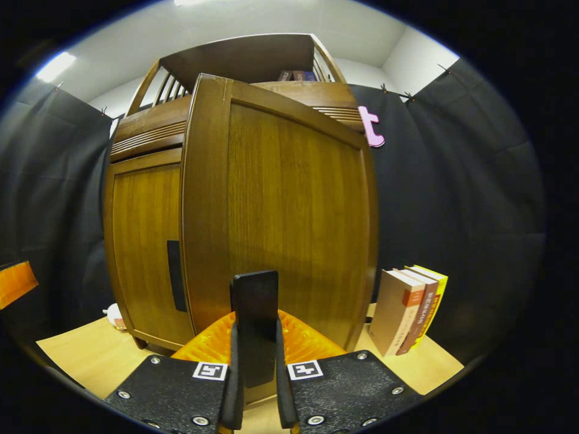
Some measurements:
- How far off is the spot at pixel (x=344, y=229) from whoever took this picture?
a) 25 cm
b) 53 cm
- a)
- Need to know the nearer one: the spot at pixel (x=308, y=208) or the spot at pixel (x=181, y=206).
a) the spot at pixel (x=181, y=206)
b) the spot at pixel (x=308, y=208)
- a)
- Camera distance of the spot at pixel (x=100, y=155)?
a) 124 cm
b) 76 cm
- b)
